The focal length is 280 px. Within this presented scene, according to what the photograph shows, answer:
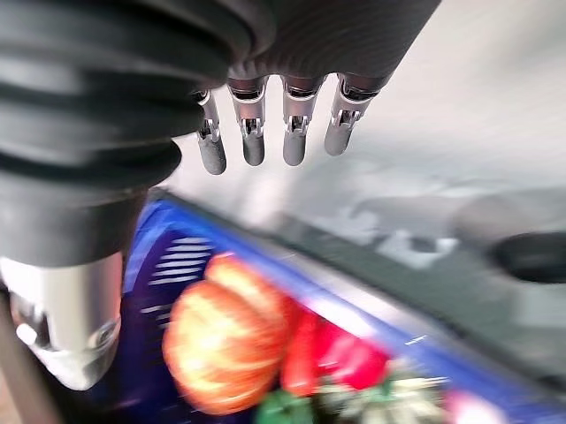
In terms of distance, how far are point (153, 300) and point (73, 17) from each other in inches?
16.56

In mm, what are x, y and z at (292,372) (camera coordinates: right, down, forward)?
(30, 197, 373)

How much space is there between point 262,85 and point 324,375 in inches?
14.42

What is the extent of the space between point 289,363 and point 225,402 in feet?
0.30

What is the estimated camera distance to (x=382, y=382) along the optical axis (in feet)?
1.18

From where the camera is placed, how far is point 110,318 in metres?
0.07

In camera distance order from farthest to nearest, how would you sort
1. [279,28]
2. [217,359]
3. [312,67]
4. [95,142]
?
[217,359]
[312,67]
[279,28]
[95,142]

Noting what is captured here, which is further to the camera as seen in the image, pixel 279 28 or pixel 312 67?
pixel 312 67

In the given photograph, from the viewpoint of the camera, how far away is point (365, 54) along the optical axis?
0.08m

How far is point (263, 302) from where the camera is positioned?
0.36 meters

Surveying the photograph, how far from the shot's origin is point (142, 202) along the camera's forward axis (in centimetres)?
6.0

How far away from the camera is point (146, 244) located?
0.35m

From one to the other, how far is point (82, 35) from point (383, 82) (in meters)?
0.11

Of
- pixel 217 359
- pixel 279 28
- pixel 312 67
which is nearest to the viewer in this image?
pixel 279 28

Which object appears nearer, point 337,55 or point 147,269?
point 337,55

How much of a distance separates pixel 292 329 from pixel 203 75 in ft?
1.25

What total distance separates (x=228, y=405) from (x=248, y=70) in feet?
1.26

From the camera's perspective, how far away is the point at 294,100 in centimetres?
14.4

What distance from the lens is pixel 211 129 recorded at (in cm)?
14.0

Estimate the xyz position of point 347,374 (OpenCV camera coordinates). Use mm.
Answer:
(95, 184, 344)

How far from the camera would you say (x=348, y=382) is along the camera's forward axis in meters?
0.35

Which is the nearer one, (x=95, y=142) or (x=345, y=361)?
(x=95, y=142)

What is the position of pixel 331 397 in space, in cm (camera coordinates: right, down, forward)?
(8.3, 23.5, 38.0)
